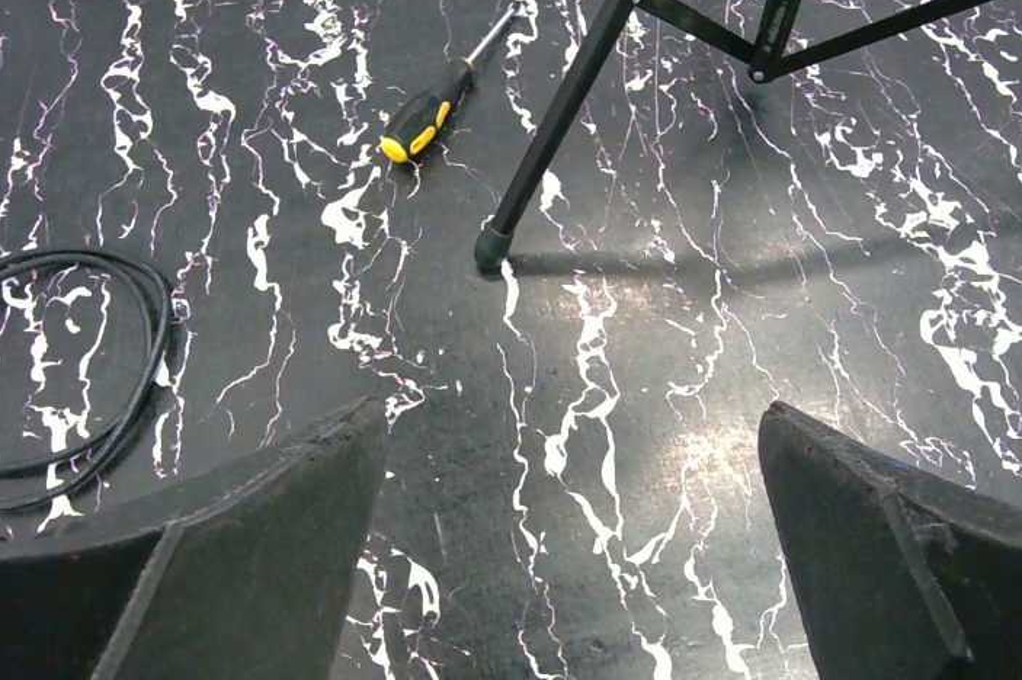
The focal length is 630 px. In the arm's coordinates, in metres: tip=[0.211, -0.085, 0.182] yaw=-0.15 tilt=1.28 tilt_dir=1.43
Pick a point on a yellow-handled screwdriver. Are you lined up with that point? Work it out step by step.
Yellow-handled screwdriver: pixel (419, 119)
Going straight down, the gripper lands at: (586, 511)
Error right in the picture ≈ -0.101 m
Error up in the picture ≈ 0.227 m
Picture right, in the arm's axes = (cos(yaw), sin(yaw)) = (cos(-0.15), sin(-0.15)) = (0.989, -0.149)
Picture up, in the arm's axes = (-sin(yaw), cos(yaw)) = (0.149, 0.989)
Move = error right * picture right + error up * picture up = -0.101 * (0.989, -0.149) + 0.227 * (0.149, 0.989) = (-0.066, 0.240) m
New position = tip + move = (0.211, -0.085) + (-0.066, 0.240) = (0.145, 0.155) m
Distance to move = sqrt((-0.066)^2 + 0.240^2) = 0.249 m
Lined up (within 0.02 m)? 0.249 >= 0.02, so no
